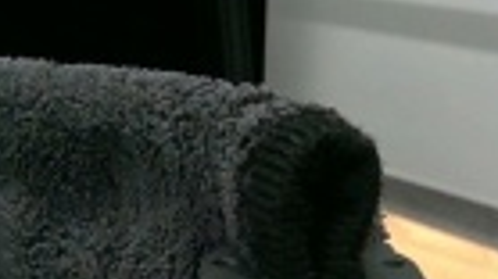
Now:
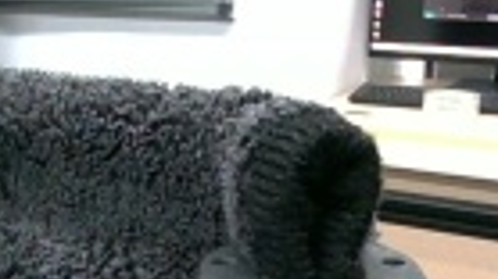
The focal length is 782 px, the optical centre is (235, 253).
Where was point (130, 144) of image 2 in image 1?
moved
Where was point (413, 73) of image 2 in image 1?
out of view
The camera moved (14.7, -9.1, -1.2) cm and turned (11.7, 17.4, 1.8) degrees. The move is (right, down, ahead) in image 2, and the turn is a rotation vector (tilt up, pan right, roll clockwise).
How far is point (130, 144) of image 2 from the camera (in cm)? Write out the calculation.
Match in image 1: it moved, so can't triangulate
Depth ≈ 10.3 cm
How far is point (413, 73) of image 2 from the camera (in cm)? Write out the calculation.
Match in image 1: out of view, so can't triangulate
Depth ≈ 180.7 cm
